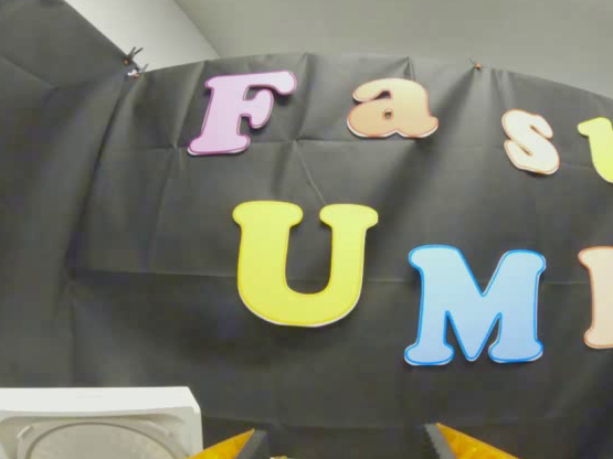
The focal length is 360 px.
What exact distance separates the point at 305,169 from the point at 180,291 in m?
0.50

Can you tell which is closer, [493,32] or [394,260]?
[394,260]

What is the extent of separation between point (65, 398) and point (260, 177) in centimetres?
79.8

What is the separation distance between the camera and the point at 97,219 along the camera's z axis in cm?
95.6

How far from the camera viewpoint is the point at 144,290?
2.887ft

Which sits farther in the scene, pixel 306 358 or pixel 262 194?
pixel 262 194

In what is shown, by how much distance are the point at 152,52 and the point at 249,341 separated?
6.568 feet

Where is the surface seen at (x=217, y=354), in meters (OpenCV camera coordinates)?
(-0.232, 0.349, 0.816)

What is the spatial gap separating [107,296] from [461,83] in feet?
4.26

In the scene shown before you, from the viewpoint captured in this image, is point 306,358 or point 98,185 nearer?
point 306,358

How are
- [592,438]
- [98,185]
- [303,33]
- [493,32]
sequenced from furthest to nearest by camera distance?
[303,33] → [493,32] → [98,185] → [592,438]

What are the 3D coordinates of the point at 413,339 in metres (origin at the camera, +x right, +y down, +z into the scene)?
(0.255, 0.295, 0.776)

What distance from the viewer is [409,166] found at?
0.92 meters

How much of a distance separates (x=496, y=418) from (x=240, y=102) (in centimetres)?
127.6

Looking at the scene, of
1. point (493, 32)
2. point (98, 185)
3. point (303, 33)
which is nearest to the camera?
point (98, 185)

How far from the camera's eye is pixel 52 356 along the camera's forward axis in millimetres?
743

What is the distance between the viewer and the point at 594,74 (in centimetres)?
169.4

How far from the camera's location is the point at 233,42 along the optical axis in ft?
8.01

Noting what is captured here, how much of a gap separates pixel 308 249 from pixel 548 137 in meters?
0.84

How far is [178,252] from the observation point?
35.96 inches

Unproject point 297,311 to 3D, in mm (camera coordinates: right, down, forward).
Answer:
(-23, 227, 838)

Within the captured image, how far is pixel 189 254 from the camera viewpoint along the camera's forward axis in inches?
35.78

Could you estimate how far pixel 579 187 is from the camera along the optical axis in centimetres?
82.1
